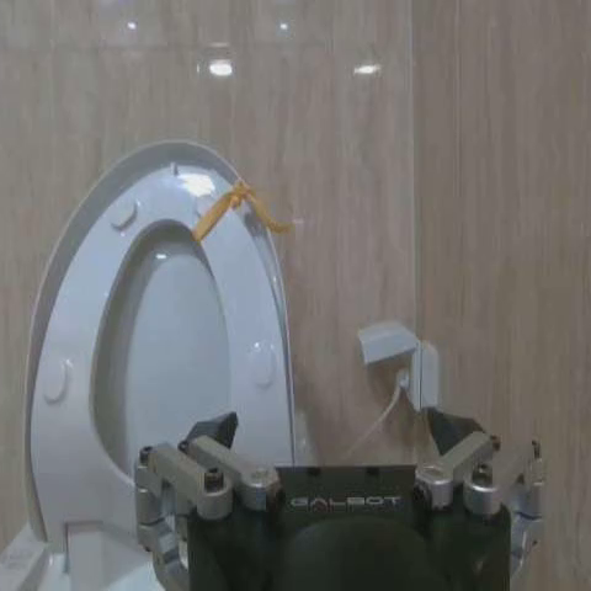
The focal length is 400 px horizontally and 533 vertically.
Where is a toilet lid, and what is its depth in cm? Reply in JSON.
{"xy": [160, 331], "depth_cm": 62.8}
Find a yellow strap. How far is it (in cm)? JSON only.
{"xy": [232, 196], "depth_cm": 60.7}
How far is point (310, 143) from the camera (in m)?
0.904
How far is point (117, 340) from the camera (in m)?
0.602
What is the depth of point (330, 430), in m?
0.953
